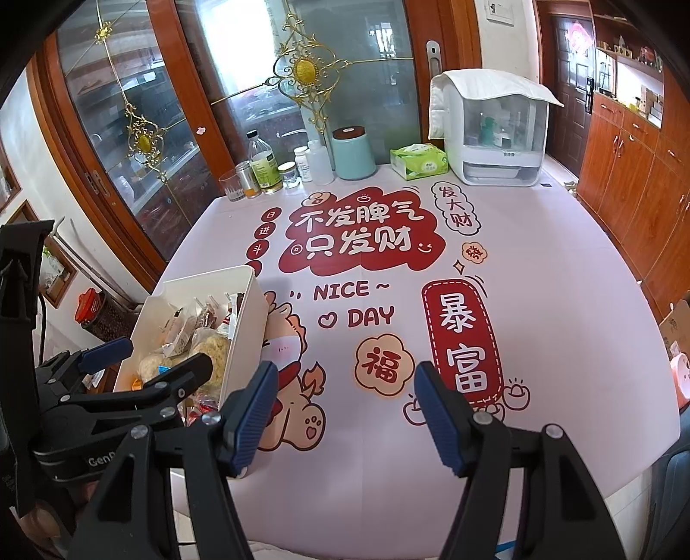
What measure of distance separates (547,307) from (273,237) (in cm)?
56.6

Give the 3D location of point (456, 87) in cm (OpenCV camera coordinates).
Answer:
(22.8, -43.0, 37.9)

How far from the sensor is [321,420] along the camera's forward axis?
0.312 meters

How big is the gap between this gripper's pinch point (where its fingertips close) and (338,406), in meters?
0.219

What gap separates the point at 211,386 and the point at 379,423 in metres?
0.242

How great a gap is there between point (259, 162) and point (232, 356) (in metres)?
0.575

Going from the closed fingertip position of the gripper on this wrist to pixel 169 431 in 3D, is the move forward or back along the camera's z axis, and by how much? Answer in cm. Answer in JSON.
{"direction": "back", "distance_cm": 5.9}

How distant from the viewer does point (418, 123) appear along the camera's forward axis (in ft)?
2.106

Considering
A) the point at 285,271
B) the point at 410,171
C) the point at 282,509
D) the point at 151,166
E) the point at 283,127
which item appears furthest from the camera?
the point at 151,166

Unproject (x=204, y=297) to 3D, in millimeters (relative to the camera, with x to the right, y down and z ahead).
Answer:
(-265, 2, 444)

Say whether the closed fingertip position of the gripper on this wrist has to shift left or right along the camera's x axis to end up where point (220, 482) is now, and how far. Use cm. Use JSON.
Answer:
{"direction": "left", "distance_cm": 3.4}

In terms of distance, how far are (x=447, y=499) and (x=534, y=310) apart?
30.5 cm

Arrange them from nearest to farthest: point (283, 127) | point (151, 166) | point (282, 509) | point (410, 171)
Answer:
point (282, 509) → point (410, 171) → point (283, 127) → point (151, 166)

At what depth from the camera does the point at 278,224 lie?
1.982ft

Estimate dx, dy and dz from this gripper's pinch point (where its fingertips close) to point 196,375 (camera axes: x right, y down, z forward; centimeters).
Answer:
(-8.9, 1.0, 0.4)

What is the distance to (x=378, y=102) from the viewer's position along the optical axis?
599 millimetres

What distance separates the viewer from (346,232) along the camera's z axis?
0.534 m

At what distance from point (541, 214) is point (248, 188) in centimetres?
80.5

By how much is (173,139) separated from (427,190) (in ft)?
2.824

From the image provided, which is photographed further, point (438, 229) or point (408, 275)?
point (438, 229)

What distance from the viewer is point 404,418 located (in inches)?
11.61

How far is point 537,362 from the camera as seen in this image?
29.4 centimetres

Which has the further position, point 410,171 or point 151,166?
point 151,166

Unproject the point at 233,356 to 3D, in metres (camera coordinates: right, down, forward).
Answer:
(-0.138, 0.073, 0.297)

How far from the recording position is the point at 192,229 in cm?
70.6

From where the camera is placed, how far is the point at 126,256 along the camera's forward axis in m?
0.999

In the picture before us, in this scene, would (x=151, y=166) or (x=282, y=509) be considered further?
(x=151, y=166)
